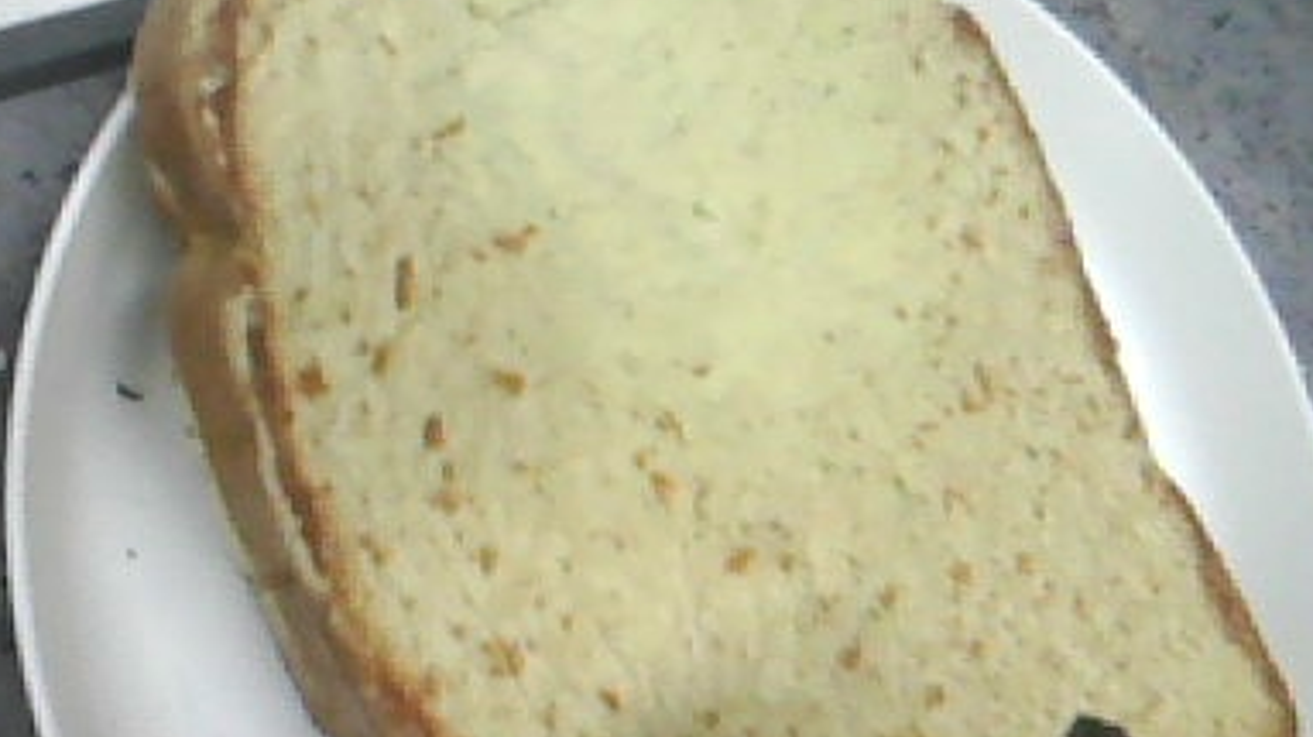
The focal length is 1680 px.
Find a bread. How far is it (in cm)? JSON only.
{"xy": [653, 437], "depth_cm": 18.0}
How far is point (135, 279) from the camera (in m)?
0.19
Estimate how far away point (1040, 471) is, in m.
0.20
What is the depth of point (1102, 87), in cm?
24.7
